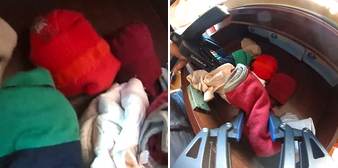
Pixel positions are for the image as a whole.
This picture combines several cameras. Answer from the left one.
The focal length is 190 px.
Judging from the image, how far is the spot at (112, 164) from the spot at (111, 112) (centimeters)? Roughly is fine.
3 centimeters
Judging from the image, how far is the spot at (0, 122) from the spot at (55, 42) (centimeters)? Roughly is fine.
5 centimeters
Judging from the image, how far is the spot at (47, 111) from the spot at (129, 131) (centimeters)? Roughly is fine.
5 centimeters
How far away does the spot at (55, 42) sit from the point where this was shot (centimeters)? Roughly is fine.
10 centimeters
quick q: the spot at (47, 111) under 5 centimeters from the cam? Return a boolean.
false
